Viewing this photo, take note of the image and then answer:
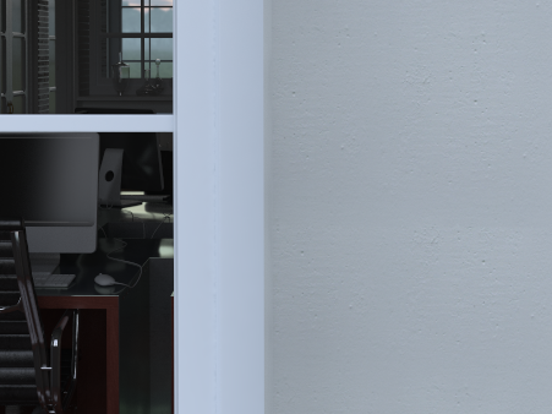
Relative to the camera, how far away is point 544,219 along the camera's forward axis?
1.53 m

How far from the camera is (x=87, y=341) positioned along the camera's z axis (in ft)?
14.8

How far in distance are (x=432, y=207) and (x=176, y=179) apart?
1.21 feet

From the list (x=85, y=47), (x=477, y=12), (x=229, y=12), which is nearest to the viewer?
(x=229, y=12)

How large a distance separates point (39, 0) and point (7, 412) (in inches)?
181

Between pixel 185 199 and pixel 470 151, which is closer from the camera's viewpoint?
pixel 185 199

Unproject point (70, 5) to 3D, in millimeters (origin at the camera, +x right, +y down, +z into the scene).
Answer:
(-1336, -1303, 6933)

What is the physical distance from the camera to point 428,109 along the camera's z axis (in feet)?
4.95

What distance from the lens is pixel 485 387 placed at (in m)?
1.56

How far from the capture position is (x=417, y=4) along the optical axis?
4.88 ft

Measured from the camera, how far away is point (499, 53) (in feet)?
4.90

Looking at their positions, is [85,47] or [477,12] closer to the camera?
[477,12]

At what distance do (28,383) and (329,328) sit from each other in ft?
6.53

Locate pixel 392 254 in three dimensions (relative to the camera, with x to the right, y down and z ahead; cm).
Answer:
(16, 6, 154)

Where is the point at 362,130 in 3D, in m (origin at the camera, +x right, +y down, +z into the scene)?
(0.12, -0.11, 1.52)

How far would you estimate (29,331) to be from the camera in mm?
3289

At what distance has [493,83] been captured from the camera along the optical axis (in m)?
1.50

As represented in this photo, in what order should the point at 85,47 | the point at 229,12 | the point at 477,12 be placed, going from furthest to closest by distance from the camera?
1. the point at 85,47
2. the point at 477,12
3. the point at 229,12

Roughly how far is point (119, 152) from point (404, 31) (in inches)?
159

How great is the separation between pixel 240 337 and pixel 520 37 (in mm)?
560

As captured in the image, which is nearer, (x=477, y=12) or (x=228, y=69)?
(x=228, y=69)

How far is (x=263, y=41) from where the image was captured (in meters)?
1.25

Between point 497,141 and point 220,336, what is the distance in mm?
466
